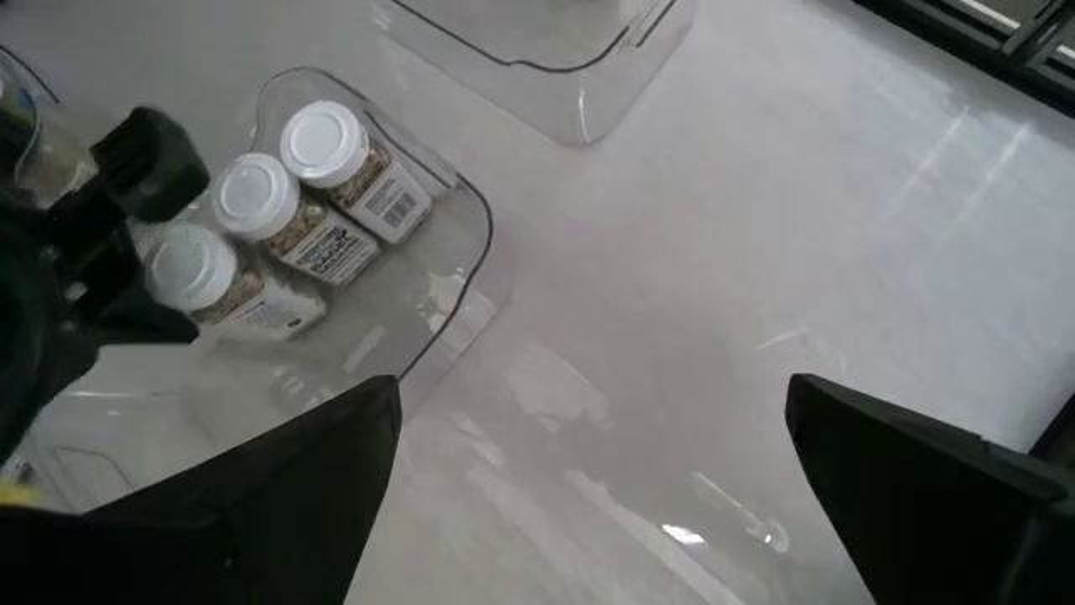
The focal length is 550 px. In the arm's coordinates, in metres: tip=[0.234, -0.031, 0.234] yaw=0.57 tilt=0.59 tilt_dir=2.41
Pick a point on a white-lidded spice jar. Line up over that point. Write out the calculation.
White-lidded spice jar: at (341, 162)
Where the gripper would land: (630, 413)
Offset right in the image ≈ -0.143 m
Offset up in the image ≈ 0.126 m
Image right, in the arm's axes = (cos(yaw), sin(yaw)) = (cos(0.57), sin(0.57)) = (0.842, 0.540)
Image up, in the arm's axes = (-sin(yaw), cos(yaw)) = (-0.540, 0.842)
Move = offset right × image right + offset up × image up = -0.143 × (0.842, 0.540) + 0.126 × (-0.540, 0.842) = (-0.188, 0.029) m
New position = tip + move = (0.234, -0.031) + (-0.188, 0.029) = (0.046, -0.002) m
Distance to move = √((-0.188)² + 0.029²) = 0.190 m
Lined up to begin with (within 0.02 m)? 0.190 ≥ 0.02, so no
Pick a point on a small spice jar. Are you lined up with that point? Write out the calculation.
Small spice jar: at (210, 279)
Where the gripper would land: (630, 413)
Offset right in the image ≈ -0.213 m
Offset up in the image ≈ 0.066 m
Image right, in the arm's axes = (cos(yaw), sin(yaw)) = (cos(0.57), sin(0.57)) = (0.842, 0.540)
Image up, in the arm's axes = (-sin(yaw), cos(yaw)) = (-0.540, 0.842)
Move = offset right × image right + offset up × image up = -0.213 × (0.842, 0.540) + 0.066 × (-0.540, 0.842) = (-0.215, -0.059) m
New position = tip + move = (0.234, -0.031) + (-0.215, -0.059) = (0.019, -0.090) m
Distance to move = √((-0.215)² + (-0.059)²) = 0.223 m
Lined up (within 0.02 m)? 0.223 ≥ 0.02, so no
